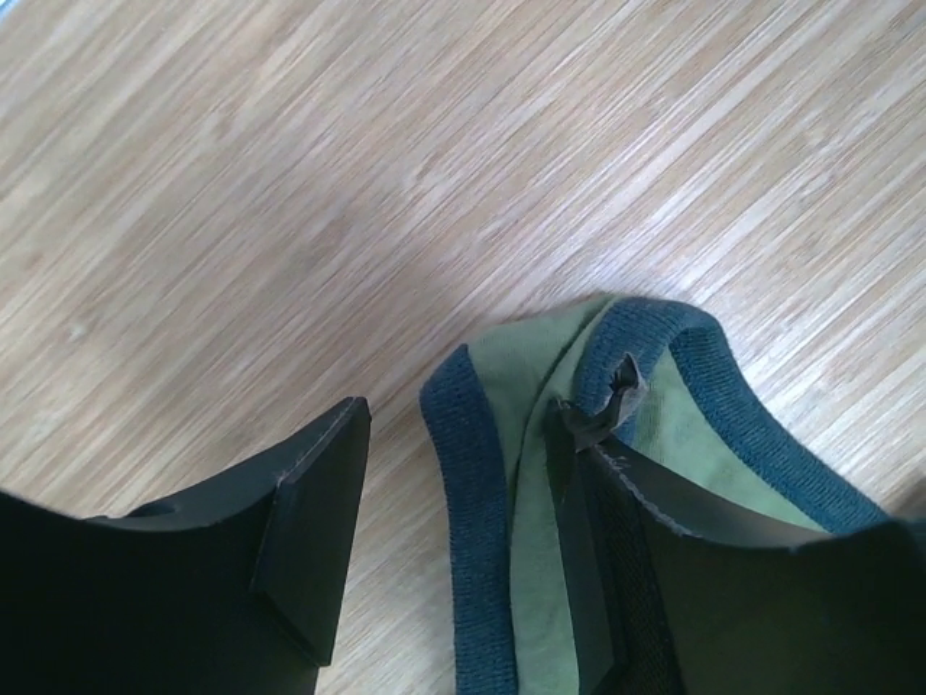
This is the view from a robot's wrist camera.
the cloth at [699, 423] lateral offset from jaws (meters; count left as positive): -0.066
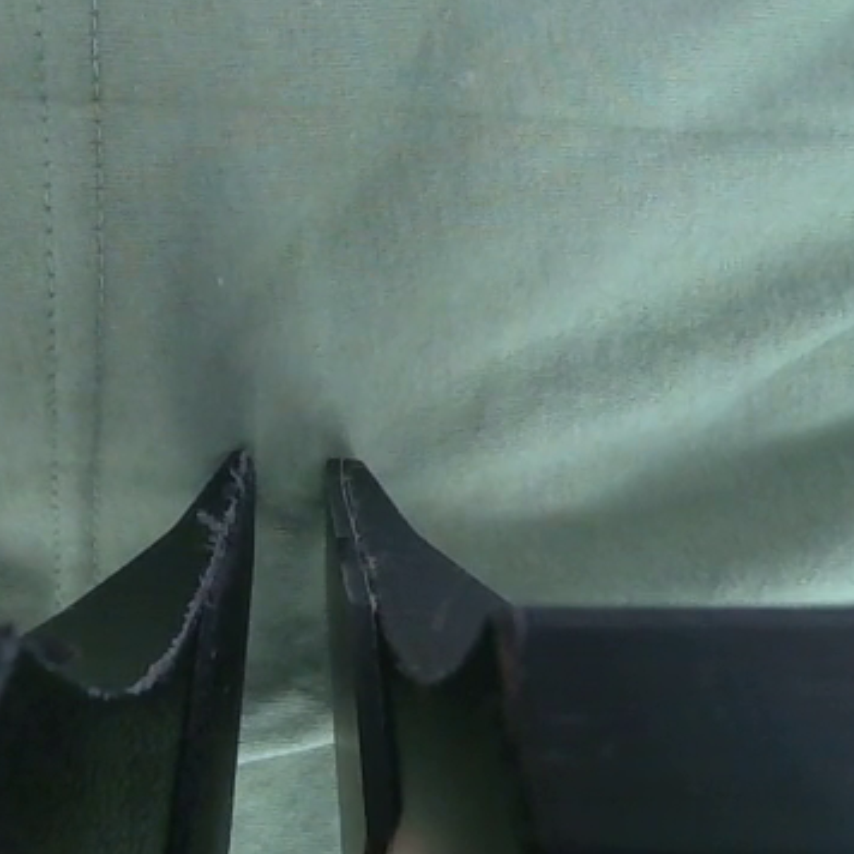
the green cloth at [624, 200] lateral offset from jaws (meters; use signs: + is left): -0.052
